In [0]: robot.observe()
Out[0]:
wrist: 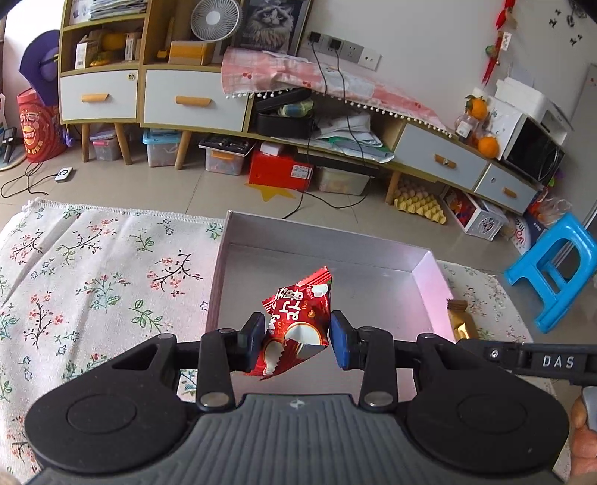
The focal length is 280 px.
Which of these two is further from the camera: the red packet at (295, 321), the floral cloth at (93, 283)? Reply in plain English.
It would be the floral cloth.

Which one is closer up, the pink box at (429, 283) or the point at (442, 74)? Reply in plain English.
The nearer one is the pink box at (429, 283).

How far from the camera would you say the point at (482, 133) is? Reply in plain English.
Its depth is about 0.936 m.

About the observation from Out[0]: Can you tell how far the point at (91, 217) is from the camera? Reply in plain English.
Somewhere near 0.264 m.

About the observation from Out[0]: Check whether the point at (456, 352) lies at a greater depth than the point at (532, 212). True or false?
False

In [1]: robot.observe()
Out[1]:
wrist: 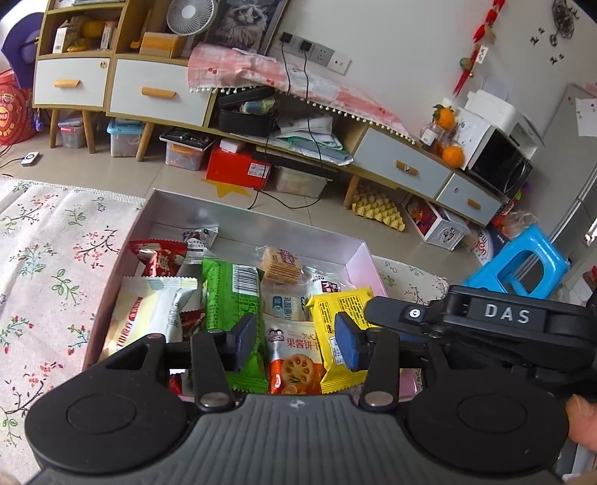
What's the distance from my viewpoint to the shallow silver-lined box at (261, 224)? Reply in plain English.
Approximately 0.294 m.

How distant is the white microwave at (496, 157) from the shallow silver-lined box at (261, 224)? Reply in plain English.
Straight line: 1.222 m.

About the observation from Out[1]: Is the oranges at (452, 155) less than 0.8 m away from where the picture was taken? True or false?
False

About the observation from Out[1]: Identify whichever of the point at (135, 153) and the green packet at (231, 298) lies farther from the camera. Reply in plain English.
The point at (135, 153) is further.

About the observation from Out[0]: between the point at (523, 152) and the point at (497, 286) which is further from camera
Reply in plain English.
Probably the point at (523, 152).

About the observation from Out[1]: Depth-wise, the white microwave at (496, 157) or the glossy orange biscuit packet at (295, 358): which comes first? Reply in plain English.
It's the glossy orange biscuit packet.

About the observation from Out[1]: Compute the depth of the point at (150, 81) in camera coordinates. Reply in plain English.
The depth is 0.669 m.

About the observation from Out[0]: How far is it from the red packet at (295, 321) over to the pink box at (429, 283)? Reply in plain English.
It comes to 0.237 m.

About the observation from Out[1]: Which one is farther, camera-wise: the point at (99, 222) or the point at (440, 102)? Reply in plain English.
the point at (440, 102)

